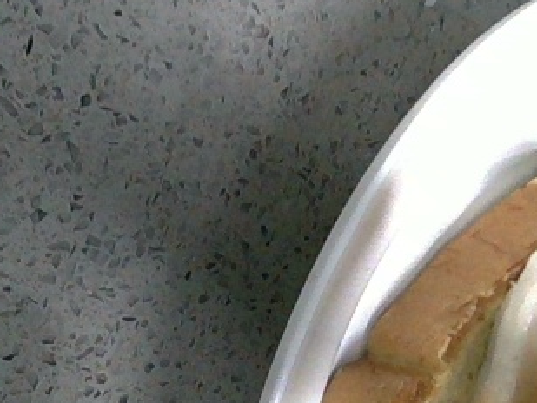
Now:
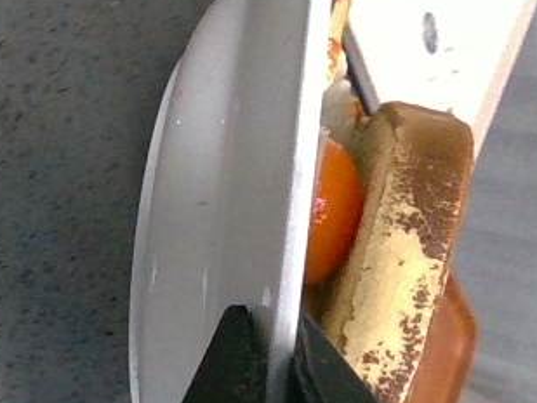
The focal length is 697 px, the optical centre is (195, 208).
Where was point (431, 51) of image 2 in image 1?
out of view
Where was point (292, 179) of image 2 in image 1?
moved
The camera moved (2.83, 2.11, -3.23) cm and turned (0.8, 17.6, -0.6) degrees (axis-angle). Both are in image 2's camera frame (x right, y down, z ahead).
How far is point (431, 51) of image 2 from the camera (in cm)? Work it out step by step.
Match in image 1: out of view, so can't triangulate
Estimated depth ~ 41.1 cm
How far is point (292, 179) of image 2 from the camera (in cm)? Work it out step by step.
Match in image 1: it moved, so can't triangulate
Estimated depth ~ 9.0 cm
